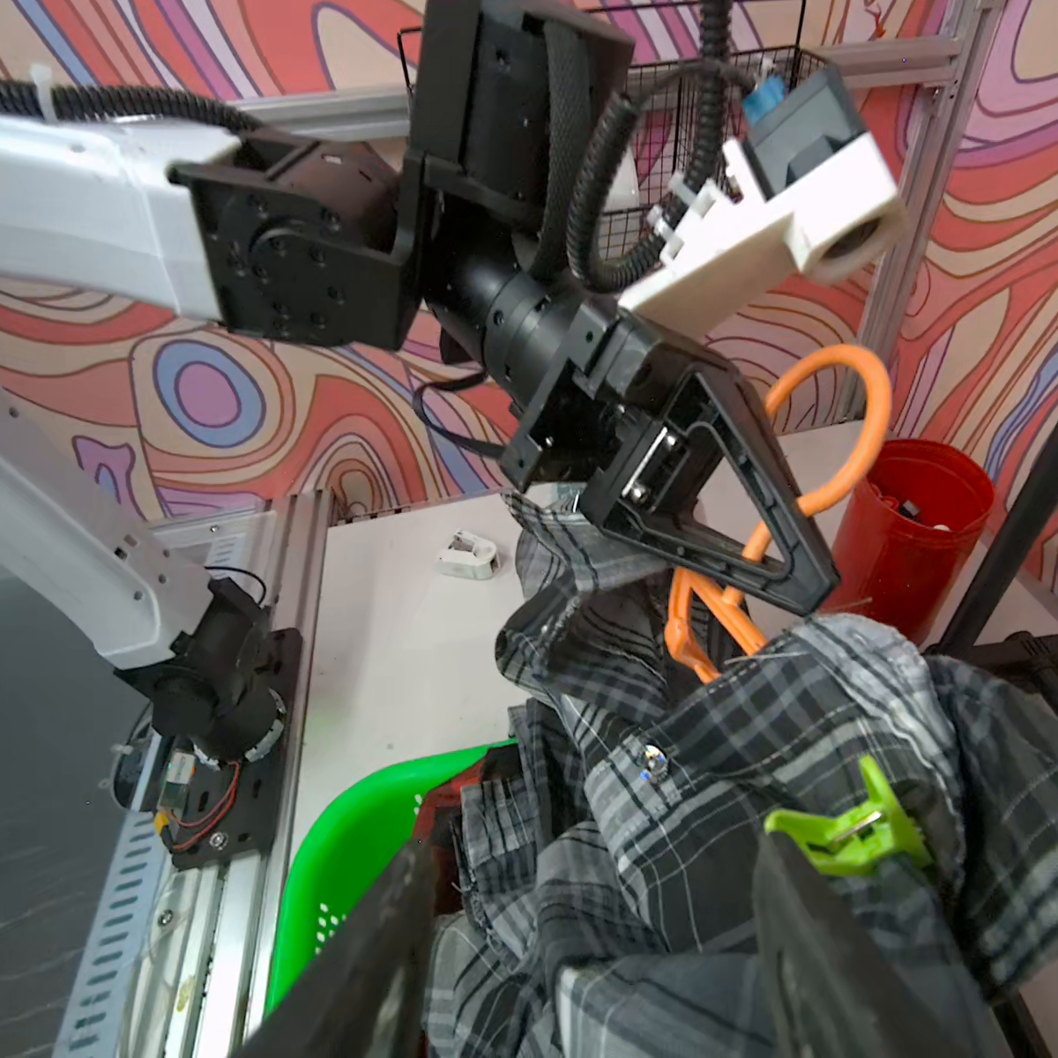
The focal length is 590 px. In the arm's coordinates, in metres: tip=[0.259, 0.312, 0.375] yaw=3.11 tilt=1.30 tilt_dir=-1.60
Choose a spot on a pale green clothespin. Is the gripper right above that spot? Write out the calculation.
Pale green clothespin: at (846, 825)
Going straight down, the gripper lands: below the image
Error right in the image ≈ 0.062 m
Error up in the image ≈ 0.028 m
Image right, in the arm's axes = (cos(yaw), sin(yaw)) = (cos(3.11), sin(3.11)) = (-1.000, 0.032)
Image up, in the arm's axes = (-sin(yaw), cos(yaw)) = (-0.032, -1.000)
Move = error right · image right + error up · image up = 0.062 · (-1.000, 0.032) + 0.028 · (-0.032, -1.000) = (-0.063, -0.026) m
Target = tip + move = (0.259, 0.312) + (-0.063, -0.026) = (0.196, 0.286) m
Length of the move = √((-0.063)² + (-0.026)²) = 0.068 m
Lined up (within 0.02 m)? 0.068 ≥ 0.02, so no
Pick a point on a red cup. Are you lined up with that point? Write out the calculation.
Red cup: at (910, 532)
Going straight down, the gripper lands: below the image
Error right in the image ≈ 0.243 m
Error up in the image ≈ 0.311 m
Image right, in the arm's axes = (cos(yaw), sin(yaw)) = (cos(3.11), sin(3.11)) = (-1.000, 0.032)
Image up, in the arm's axes = (-sin(yaw), cos(yaw)) = (-0.032, -1.000)
Move = error right · image right + error up · image up = 0.243 · (-1.000, 0.032) + 0.311 · (-0.032, -1.000) = (-0.253, -0.303) m
Target = tip + move = (0.259, 0.312) + (-0.253, -0.303) = (0.006, 0.009) m
Length of the move = √((-0.253)² + (-0.303)²) = 0.395 m
Lined up (within 0.02 m)? 0.395 ≥ 0.02, so no
